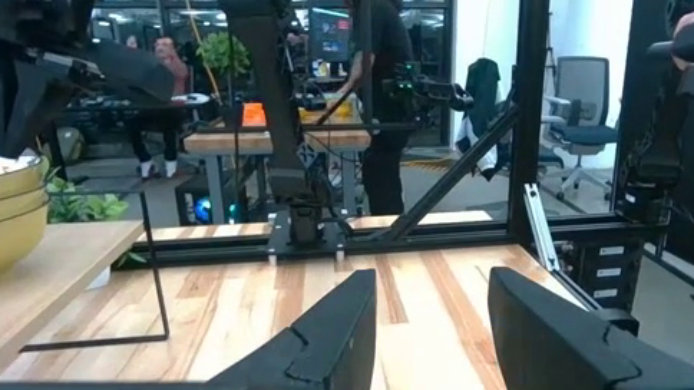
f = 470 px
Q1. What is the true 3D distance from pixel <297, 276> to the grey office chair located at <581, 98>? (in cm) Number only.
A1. 336.3

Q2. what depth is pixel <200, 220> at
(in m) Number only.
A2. 2.728

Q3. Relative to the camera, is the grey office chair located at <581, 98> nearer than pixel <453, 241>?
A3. no

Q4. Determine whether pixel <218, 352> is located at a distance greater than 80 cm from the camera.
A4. no

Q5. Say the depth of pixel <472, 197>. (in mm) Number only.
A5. 3181

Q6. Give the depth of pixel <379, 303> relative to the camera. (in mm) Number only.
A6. 635

